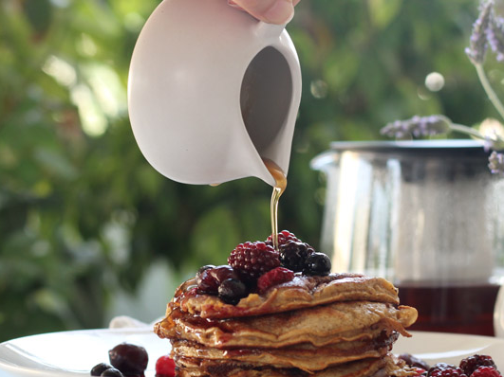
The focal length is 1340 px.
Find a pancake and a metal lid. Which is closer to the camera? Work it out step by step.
Pancake: at (290, 333), depth ≈ 57.9 cm
Metal lid: at (417, 149), depth ≈ 79.3 cm
Compare the depths: 57.9 < 79.3
Closer: pancake
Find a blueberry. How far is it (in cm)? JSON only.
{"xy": [129, 359], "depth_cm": 64.6}
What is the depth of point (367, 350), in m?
0.600
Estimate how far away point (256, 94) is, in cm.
63.3
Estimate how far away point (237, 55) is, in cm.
57.7
